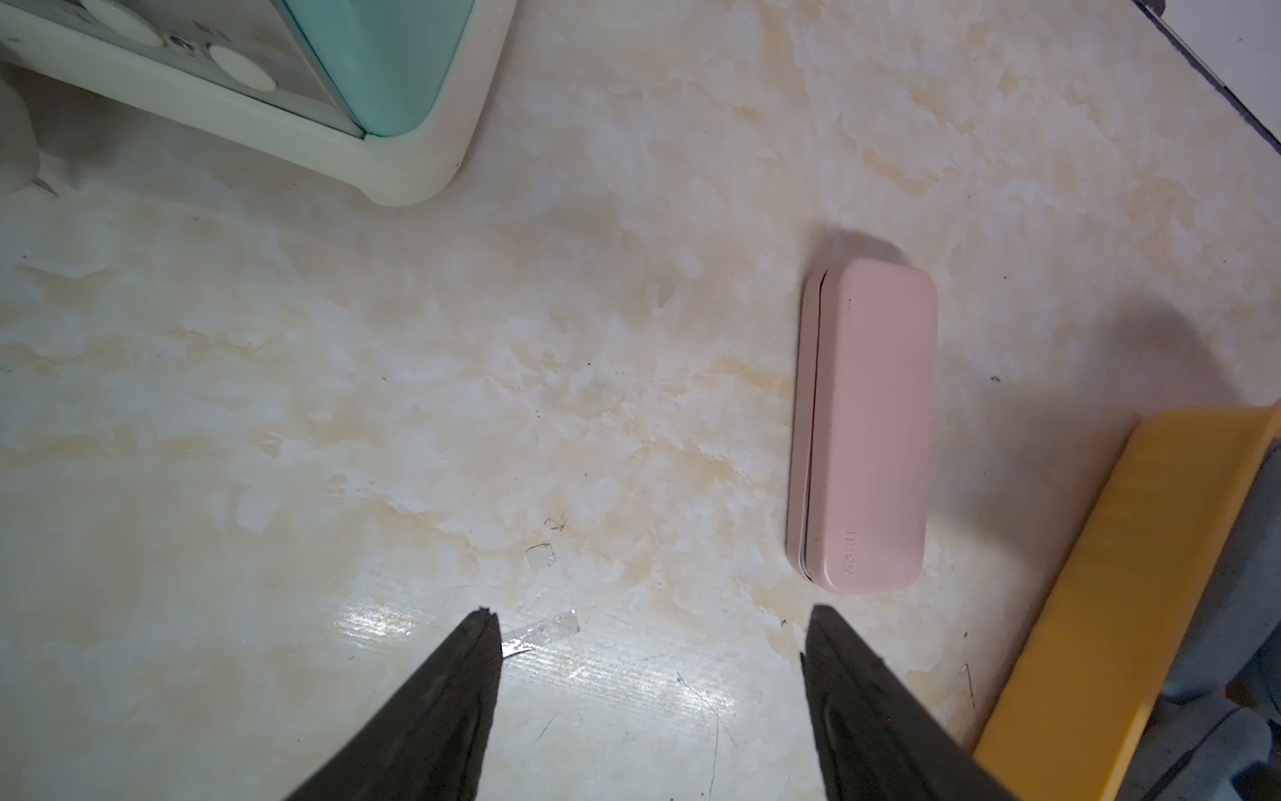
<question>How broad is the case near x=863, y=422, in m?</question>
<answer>0.071 m</answer>
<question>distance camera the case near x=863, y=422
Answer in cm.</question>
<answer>22.2 cm</answer>
